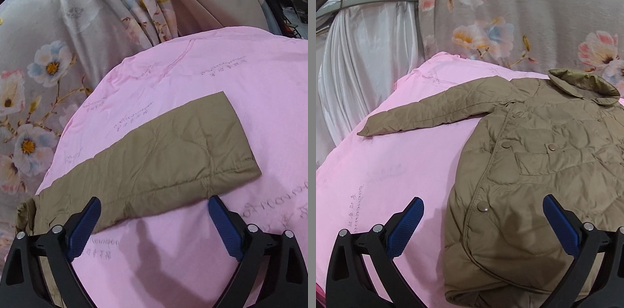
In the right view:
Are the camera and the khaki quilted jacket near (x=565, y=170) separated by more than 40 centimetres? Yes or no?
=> no
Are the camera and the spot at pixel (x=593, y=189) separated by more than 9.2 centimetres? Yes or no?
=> yes
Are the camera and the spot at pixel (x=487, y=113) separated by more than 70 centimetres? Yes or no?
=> no
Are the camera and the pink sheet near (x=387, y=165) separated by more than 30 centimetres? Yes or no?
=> no
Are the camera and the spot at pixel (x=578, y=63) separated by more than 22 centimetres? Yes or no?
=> yes
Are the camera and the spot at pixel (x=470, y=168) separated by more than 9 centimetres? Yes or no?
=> yes
